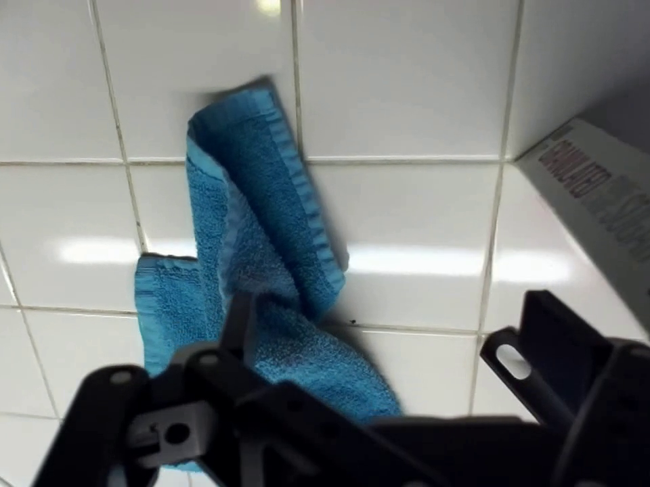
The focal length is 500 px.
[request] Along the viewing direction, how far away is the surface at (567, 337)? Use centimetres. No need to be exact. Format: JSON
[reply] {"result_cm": 14}
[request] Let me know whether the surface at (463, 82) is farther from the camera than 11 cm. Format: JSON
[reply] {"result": true}
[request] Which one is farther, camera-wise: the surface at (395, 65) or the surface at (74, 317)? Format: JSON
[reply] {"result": "surface at (74, 317)"}
